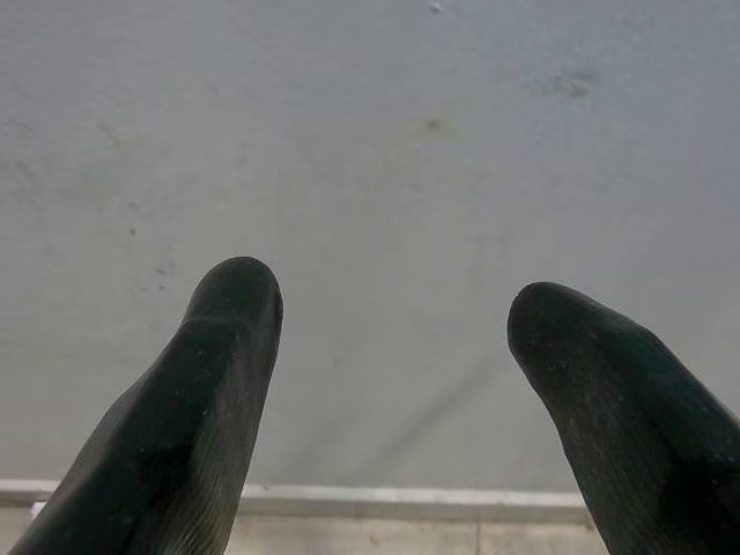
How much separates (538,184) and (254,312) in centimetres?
25.6

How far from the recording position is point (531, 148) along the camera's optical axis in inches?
10.95

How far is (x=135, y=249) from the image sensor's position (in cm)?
33.4

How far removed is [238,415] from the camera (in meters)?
0.072

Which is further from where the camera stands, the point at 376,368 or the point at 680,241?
the point at 376,368

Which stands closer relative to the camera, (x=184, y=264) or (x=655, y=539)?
(x=655, y=539)

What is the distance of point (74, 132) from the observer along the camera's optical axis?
273 mm

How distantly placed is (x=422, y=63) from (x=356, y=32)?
37 millimetres

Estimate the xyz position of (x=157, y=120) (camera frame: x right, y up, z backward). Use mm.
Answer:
(-124, 91, -268)

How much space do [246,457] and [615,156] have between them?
28.4cm

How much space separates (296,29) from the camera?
233 millimetres

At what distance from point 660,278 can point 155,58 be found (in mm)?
367

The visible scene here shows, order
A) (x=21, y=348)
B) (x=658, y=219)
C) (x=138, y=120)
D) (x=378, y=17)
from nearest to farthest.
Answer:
(x=378, y=17) < (x=138, y=120) < (x=658, y=219) < (x=21, y=348)

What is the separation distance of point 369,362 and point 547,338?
347mm

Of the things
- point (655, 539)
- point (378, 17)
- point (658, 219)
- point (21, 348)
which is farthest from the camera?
point (21, 348)

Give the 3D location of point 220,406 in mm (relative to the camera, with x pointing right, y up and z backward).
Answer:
(-20, -17, -62)

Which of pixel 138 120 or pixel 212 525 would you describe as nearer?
pixel 212 525

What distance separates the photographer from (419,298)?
0.366 m

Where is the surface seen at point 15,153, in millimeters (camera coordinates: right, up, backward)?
(-218, 77, -283)

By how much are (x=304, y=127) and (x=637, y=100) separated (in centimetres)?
18.8

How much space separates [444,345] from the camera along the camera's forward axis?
40.7cm

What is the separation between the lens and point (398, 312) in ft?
1.237

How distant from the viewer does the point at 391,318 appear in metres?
0.383
